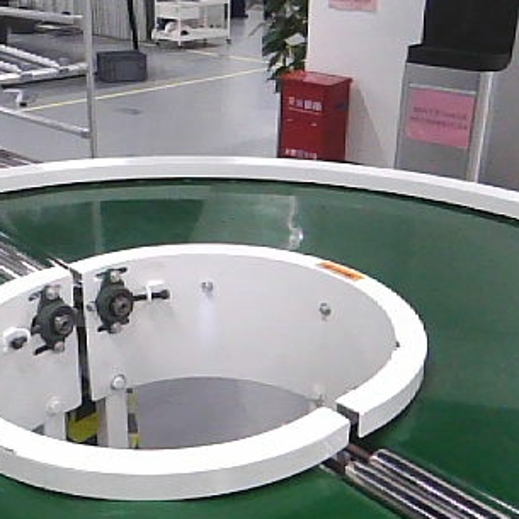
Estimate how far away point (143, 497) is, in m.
0.816
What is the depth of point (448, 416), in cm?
98.2
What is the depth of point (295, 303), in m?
1.310
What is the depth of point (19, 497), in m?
0.836
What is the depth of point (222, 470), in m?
0.820
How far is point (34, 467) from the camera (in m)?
0.834
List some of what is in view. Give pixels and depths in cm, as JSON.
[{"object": "white outer conveyor rim", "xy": [291, 177], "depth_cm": 179.5}]
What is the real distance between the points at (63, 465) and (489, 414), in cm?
50.4
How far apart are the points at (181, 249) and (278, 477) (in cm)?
59.0
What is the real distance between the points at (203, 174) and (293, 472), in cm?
110.0
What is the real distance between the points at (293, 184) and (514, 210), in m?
0.454
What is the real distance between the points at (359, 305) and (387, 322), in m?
0.079
